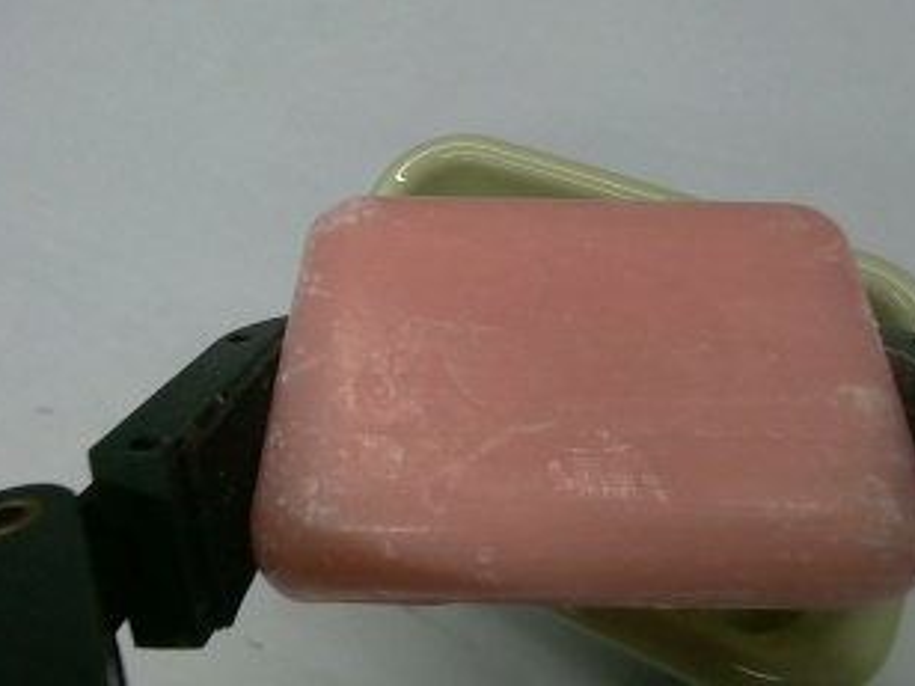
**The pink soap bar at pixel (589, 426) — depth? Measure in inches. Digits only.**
2.7

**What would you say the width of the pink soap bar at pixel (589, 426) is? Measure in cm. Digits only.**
4.9

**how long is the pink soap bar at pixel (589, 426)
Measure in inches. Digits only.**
2.8

